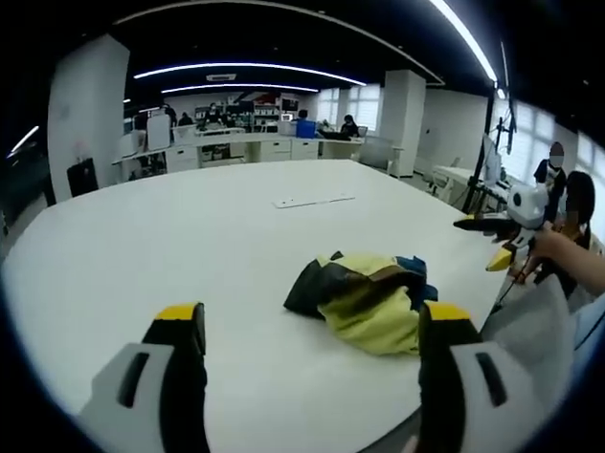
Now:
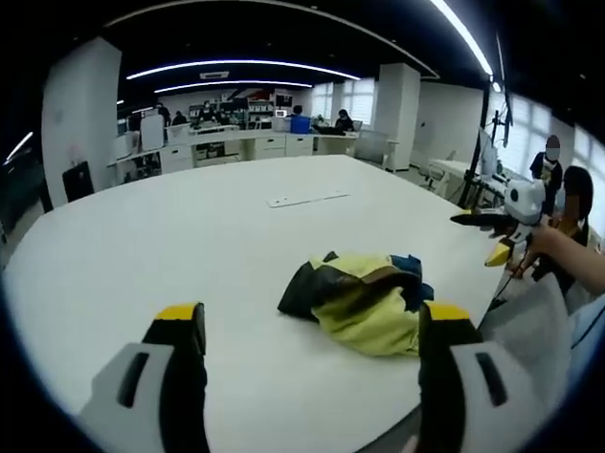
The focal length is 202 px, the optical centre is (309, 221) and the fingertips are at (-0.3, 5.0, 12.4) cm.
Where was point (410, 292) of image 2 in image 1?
[414, 292]
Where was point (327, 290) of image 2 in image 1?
[335, 286]
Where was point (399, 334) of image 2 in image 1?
[404, 333]
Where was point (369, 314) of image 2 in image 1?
[374, 313]
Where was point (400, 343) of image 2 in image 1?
[405, 342]
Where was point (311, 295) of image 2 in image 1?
[318, 293]
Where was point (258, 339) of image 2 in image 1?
[263, 337]
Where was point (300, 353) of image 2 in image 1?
[303, 351]
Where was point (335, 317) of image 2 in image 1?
[341, 315]
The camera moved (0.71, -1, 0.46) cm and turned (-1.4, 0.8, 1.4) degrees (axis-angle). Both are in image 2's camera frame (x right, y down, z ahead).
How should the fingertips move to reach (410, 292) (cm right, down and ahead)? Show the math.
Same point in image 1: (414, 292)
Lens distortion: too large to triangulate
Depth by eye ≈ 28.4 cm
Right of the camera ≈ 16.4 cm
Down from the camera ≈ 11.6 cm
Offset = (right, down, depth) - fingertips = (16.4, 11.6, 28.4) - (-0.3, 5.0, 12.4) = (16.7, 6.6, 16.0) cm
Between the fingers? no
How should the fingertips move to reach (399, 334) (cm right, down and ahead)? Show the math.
Same point in image 1: (404, 333)
Lens distortion: too large to triangulate
Depth by eye ≈ 21.5 cm
Right of the camera ≈ 11.8 cm
Down from the camera ≈ 14.9 cm
Offset = (right, down, depth) - fingertips = (11.8, 14.9, 21.5) - (-0.3, 5.0, 12.4) = (12.1, 9.9, 9.1) cm
Between the fingers? no
